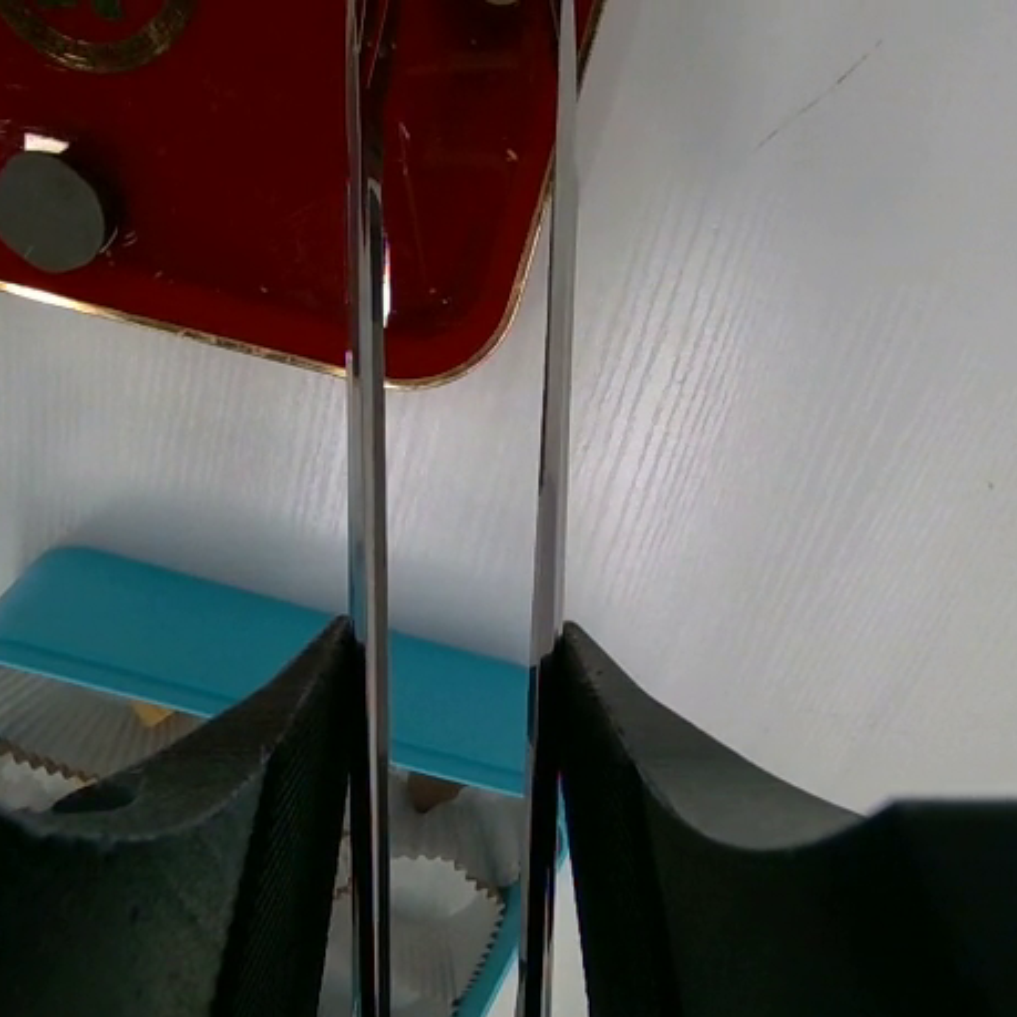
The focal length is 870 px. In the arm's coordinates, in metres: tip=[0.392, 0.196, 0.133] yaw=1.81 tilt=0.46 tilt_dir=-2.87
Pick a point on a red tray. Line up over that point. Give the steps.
Red tray: pixel (193, 109)
Going straight down, the gripper lands at: (467, 433)
Error right in the image ≈ -0.070 m
Error up in the image ≈ 0.086 m
Image right, in the arm's axes = (cos(yaw), sin(yaw)) = (cos(1.81), sin(1.81)) = (-0.237, 0.972)
Image up, in the arm's axes = (-sin(yaw), cos(yaw)) = (-0.972, -0.237)
Move = error right × image right + error up × image up = -0.070 × (-0.237, 0.972) + 0.086 × (-0.972, -0.237) = (-0.067, -0.088) m
Goal = tip + move = (0.392, 0.196) + (-0.067, -0.088) = (0.325, 0.108) m
Distance to move = √((-0.067)² + (-0.088)²) = 0.111 m
Already lined up (within 0.02 m)? 0.111 ≥ 0.02, so no
